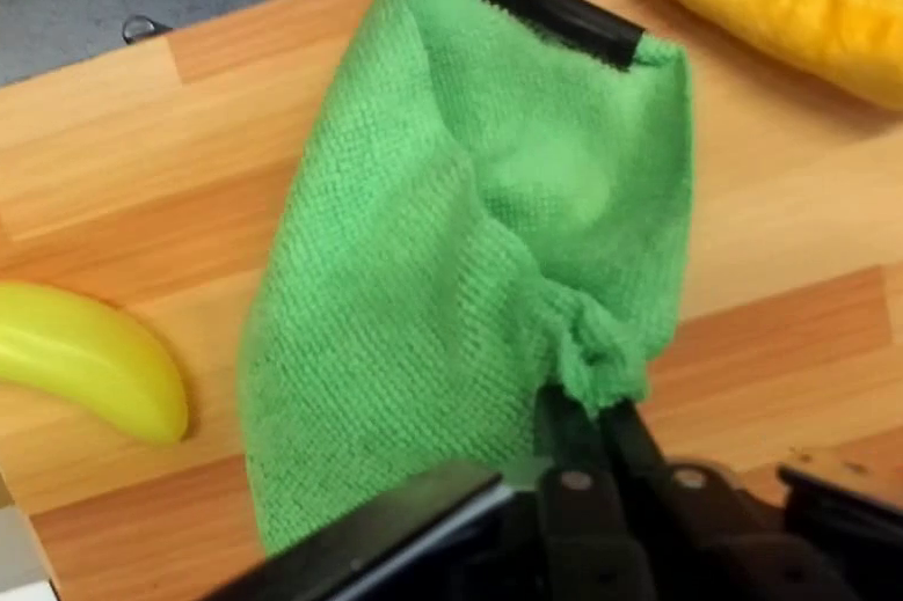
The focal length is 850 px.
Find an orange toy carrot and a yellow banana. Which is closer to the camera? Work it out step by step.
Orange toy carrot: at (832, 16), depth: about 23.4 cm
Yellow banana: at (45, 352), depth: about 26.4 cm
Compare the depths: 23.4 < 26.4
Closer: orange toy carrot
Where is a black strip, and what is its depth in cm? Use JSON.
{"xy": [560, 9], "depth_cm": 23.8}
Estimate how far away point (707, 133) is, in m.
0.272
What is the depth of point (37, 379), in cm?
26.6
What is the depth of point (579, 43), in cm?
23.9
